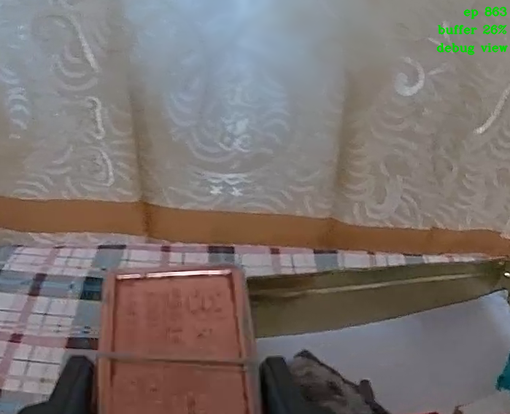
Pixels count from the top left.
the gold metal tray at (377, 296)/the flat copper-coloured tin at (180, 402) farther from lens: The gold metal tray
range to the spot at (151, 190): 33.0 cm
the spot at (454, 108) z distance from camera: 32.7 cm
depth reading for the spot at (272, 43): 27.9 cm
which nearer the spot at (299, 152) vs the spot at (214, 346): The spot at (214, 346)
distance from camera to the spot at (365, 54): 30.7 cm
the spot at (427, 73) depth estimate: 31.3 cm
